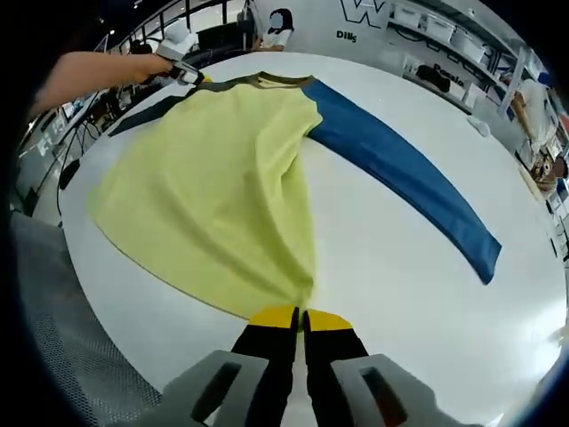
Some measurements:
**Question:** Depth reading at the table at column 391, row 294?
**Answer:** About 0.124 m

**Question:** Which sits closer to the camera, pixel column 355, row 254 or pixel column 258, row 136, in this frame?
**Answer:** Pixel column 355, row 254

**Question:** Which has more distance from the camera: pixel column 161, row 205 or pixel column 188, row 274?
**Answer:** Pixel column 161, row 205

**Question:** What's the distance from my viewpoint to pixel column 407, row 162?
**Answer:** About 0.201 m

**Question:** How far is pixel column 258, row 136 located from the table at column 391, row 294?
**Answer:** About 0.185 m

**Question:** Would you say pixel column 349, row 225 or pixel column 322, row 120 is farther from the camera?
**Answer:** Pixel column 322, row 120

**Question:** What is the Euclidean distance between pixel column 188, row 274 and pixel column 407, row 162?
**Answer:** About 0.264 m

**Question:** need distance pixel column 322, row 120 to pixel column 349, row 225
**Answer:** About 0.158 m

